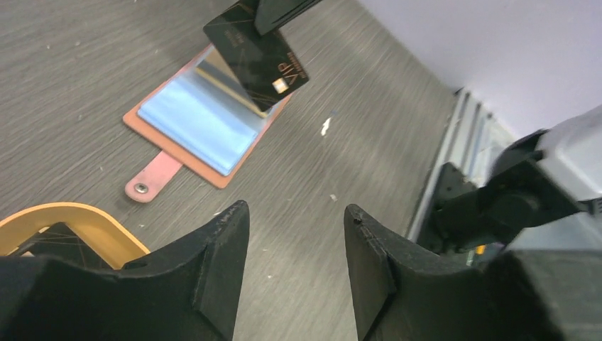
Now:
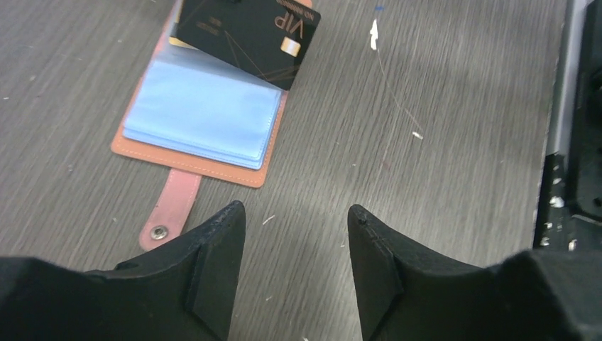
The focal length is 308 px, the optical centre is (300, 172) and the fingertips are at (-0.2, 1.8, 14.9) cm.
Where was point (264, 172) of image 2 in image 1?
[228, 180]
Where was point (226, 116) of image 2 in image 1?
[216, 133]
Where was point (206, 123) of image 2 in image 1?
[201, 131]
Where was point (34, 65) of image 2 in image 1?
[83, 36]
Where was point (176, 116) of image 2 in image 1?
[181, 118]
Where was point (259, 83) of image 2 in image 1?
[246, 122]
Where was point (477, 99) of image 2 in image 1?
[374, 190]
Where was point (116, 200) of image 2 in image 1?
[108, 155]
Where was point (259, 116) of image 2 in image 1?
[238, 143]
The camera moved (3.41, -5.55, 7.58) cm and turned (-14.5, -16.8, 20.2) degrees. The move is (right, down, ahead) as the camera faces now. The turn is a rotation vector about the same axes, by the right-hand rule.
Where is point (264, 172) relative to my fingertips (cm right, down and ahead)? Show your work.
In image 1: (228, 180)
Lens distortion: small
Without the rotation = (228, 180) rotated by (14.5, 16.8, -20.2) degrees = (311, 111)
Disparity in y = 111 − 172 = -61 px
Pixels from centre = 111 − 172 = -61 px
Depth = (focal length × move down − pixels from centre × move ahead) ÷ disparity = (308 × (-5.55) − (-61) × 7.58) ÷ (-61) = (-1709.4 − (-462.38)) ÷ (-61) = -1247.02 ÷ (-61) = 20.4 cm
Right of the camera = (x − centre x) × depth ÷ focal length = (264 − 300) × 20.4 ÷ 308 = -2.4 cm
Down from the camera = (y − centre y) × depth ÷ focal length = (172 − 172) × 20.4 ÷ 308 = 0.0 cm
From the fingertips = (right, down, depth) − fingertips = (-2.4, 0.0, 20.4) − (-0.2, 1.8, 14.9) = (-2.2, -1.8, 5.5) cm
If I closed now, would that point be between the fingertips? no
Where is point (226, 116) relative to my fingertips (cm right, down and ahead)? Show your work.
In image 1: (216, 133)
Lens distortion: small
Without the rotation = (216, 133) rotated by (14.5, 16.8, -20.2) degrees = (283, 71)
Disparity in x = 283 − 226 = 57 px
Pixels from centre = 283 − 300 = -17 px
Depth = (focal length × move right − pixels from centre × move ahead) ÷ disparity = (308 × 3.41 − (-17) × 7.58) ÷ 57 = (1050.28 − (-128.86)) ÷ 57 = 1179.14 ÷ 57 = 20.7 cm
Right of the camera = (x − centre x) × depth ÷ focal length = (226 − 300) × 20.7 ÷ 308 = -5.0 cm
Down from the camera = (y − centre y) × depth ÷ focal length = (116 − 172) × 20.7 ÷ 308 = -3.8 cm
From the fingertips = (right, down, depth) − fingertips = (-5.0, -3.8, 20.7) − (-0.2, 1.8, 14.9) = (-4.8, -5.6, 5.8) cm
If I closed now, would that point be between the fingertips? no
